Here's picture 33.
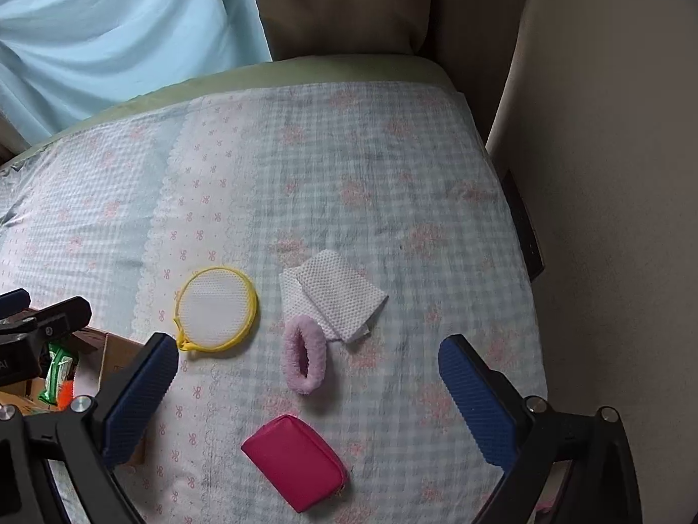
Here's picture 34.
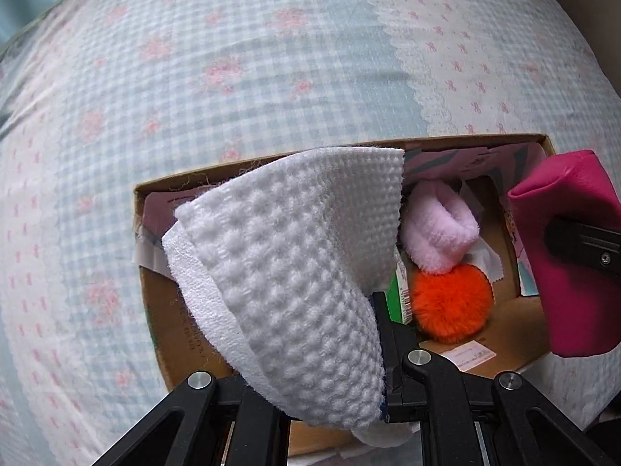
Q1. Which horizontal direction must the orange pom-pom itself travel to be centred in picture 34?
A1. left

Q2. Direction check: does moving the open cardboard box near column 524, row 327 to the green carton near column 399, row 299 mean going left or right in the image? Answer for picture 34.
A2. left

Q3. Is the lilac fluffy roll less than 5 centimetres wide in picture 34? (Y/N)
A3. N

